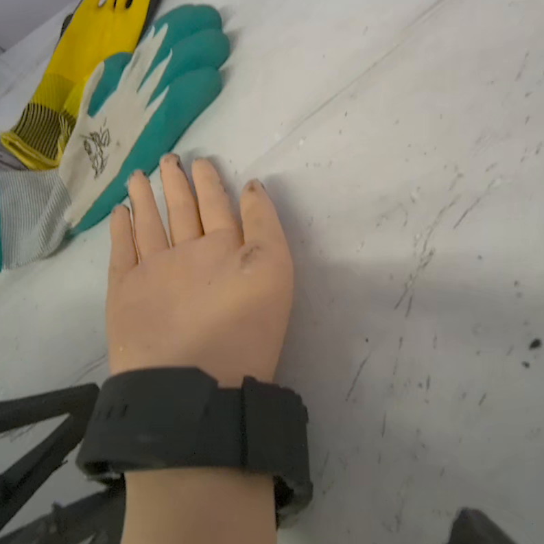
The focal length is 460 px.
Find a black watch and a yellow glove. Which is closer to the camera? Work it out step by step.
Black watch: pixel (167, 419), depth ≈ 14.4 cm
Yellow glove: pixel (108, 22), depth ≈ 39.9 cm
Depths: 14.4 < 39.9
Closer: black watch
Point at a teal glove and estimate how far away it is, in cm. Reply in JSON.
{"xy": [149, 90], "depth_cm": 30.1}
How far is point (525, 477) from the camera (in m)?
0.135
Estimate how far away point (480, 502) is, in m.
0.139
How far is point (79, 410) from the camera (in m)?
0.201
